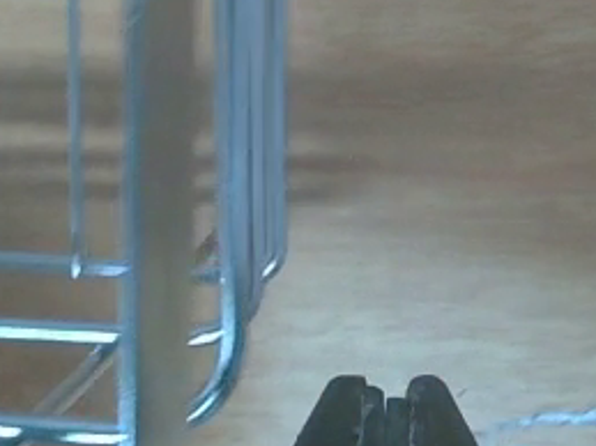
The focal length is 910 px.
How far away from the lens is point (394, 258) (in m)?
0.187

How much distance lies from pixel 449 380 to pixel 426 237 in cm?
2.9

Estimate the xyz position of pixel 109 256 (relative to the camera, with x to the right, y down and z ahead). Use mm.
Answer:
(-41, 7, 206)

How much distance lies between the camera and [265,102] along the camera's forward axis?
0.603 ft

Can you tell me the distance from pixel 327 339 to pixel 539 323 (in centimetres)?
4.4

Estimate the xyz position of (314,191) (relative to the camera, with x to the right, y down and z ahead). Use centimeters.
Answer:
(0.4, -0.7, 19.1)

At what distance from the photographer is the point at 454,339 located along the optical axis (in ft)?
0.610

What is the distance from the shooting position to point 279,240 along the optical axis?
191mm

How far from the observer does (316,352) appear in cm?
19.5

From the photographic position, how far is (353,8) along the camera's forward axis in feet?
0.602

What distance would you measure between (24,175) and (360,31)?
83 millimetres

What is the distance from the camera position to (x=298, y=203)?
0.192m

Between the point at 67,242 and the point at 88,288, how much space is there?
11 mm

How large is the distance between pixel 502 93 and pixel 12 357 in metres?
0.124

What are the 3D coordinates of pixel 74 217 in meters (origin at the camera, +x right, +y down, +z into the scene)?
(-0.046, -0.002, 0.196)

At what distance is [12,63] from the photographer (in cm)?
20.7

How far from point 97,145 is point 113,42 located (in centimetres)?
2.3

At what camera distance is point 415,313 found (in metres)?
0.188
